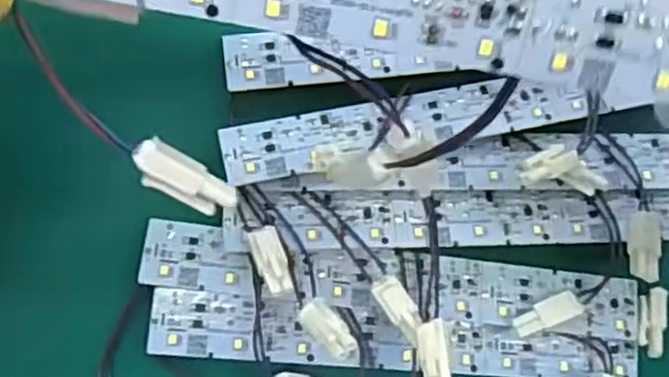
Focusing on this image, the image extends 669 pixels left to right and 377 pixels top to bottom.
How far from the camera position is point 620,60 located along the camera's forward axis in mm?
161

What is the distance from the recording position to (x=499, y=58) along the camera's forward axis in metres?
0.163

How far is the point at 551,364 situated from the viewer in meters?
0.298

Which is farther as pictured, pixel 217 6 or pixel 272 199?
pixel 272 199

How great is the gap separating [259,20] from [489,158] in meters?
0.152

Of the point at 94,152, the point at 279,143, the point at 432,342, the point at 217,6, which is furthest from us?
the point at 94,152

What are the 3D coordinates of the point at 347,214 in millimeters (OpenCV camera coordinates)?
(5, 10, 285)

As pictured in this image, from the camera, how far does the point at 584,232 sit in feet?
0.958

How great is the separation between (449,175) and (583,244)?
60mm

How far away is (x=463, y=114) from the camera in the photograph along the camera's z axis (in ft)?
0.925

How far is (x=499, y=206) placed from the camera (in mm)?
294

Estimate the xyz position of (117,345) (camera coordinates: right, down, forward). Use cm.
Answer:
(-8.2, 5.9, 29.1)

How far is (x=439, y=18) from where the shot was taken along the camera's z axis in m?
0.159

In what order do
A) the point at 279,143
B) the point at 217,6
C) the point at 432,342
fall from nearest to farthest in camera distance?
the point at 217,6 < the point at 432,342 < the point at 279,143

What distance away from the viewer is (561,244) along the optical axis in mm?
290

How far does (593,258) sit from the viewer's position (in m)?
0.288

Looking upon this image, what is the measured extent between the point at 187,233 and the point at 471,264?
4.32 inches

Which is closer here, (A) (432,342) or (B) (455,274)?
(A) (432,342)

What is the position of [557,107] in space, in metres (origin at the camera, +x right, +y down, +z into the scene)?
(0.087, -0.031, 0.283)

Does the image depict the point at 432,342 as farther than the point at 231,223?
No

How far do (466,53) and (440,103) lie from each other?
123 millimetres

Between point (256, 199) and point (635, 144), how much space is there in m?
0.156

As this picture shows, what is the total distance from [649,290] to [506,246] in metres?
0.063
